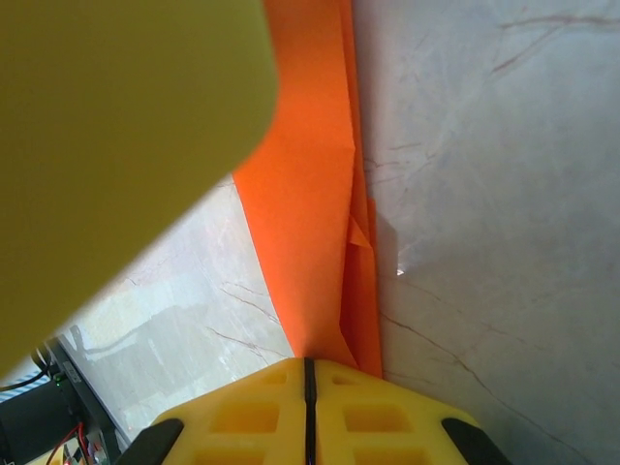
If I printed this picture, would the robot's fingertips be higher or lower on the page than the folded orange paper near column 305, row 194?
lower
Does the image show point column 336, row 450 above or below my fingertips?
below
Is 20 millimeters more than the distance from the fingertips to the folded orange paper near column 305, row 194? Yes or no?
no
